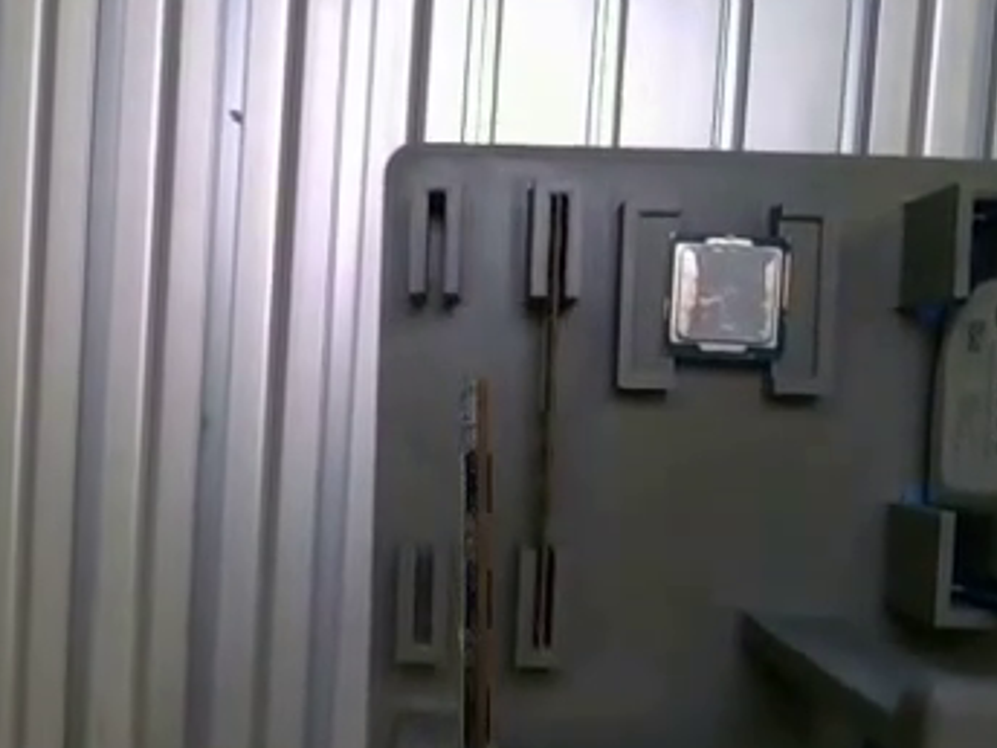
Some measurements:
1. Give the depth of the grey plastic holder tray relative to the camera. (Unit: inches) Format: JSON
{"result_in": 14.0}
2. Judging by the image, how wide do you think the processor chip is in inches? Format: JSON
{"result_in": 1.3}
3. From this vantage point, how far off is the processor chip in inches? Format: JSON
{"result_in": 13.5}
4. Not the pixel distance, the real one: how far is the grey plastic holder tray near (720,494) from the processor chip near (726,305) in inches? Format: JSON
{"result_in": 2.3}
